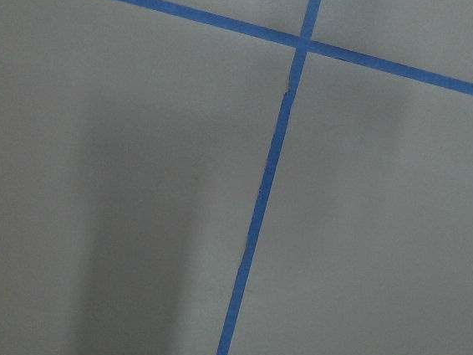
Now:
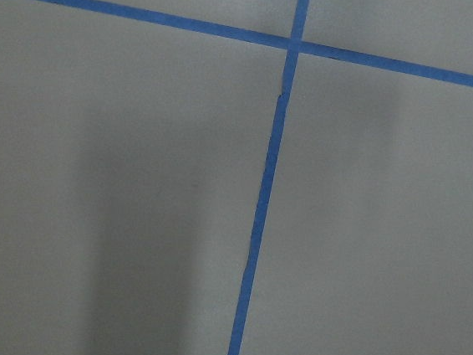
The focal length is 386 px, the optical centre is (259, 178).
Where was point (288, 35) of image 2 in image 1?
[298, 33]
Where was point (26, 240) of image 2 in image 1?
[22, 223]
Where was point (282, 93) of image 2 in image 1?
[288, 91]
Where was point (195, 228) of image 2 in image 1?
[193, 220]
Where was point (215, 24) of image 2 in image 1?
[225, 18]
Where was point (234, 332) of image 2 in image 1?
[226, 327]
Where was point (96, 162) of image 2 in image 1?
[98, 148]
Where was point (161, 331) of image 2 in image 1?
[153, 321]
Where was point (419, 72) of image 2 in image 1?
[426, 78]
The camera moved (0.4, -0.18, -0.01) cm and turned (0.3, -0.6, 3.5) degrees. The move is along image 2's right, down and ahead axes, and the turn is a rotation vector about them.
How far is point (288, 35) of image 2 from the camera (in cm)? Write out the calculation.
Same point in image 1: (298, 33)
Lens distortion: small
Without the rotation = (298, 33) rotated by (-0.3, 0.6, -3.5) degrees = (293, 33)
Parallax in x = 293 - 288 = 5 px, too small to triangulate
Depth: about 33.8 cm
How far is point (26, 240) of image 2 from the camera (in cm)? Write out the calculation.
Same point in image 1: (22, 223)
Lens distortion: small
Without the rotation = (22, 223) rotated by (-0.3, 0.6, -3.5) degrees = (31, 239)
Parallax in x = 31 - 26 = 5 px, too small to triangulate
Depth: about 34.1 cm
